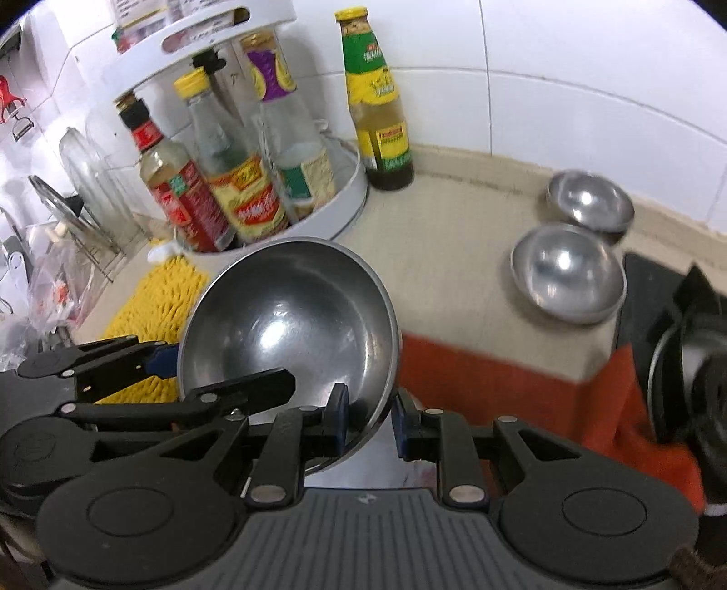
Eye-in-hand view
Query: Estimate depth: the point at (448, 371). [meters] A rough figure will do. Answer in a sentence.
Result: Looking through the camera, the point at (448, 371) is about 0.28 m away.
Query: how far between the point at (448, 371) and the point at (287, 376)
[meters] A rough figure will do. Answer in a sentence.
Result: Between the point at (448, 371) and the point at (287, 376), the distance is 0.17 m.
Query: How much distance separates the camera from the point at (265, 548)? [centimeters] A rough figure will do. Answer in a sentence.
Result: The distance from the camera to the point at (265, 548) is 4 cm.
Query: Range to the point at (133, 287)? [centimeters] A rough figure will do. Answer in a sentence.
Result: Relative to the camera, the point at (133, 287) sits at a depth of 49 cm.
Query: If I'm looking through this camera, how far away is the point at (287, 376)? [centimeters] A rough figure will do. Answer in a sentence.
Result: The estimated depth of the point at (287, 376) from the camera is 15 cm.
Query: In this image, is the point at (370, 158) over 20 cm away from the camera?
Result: yep
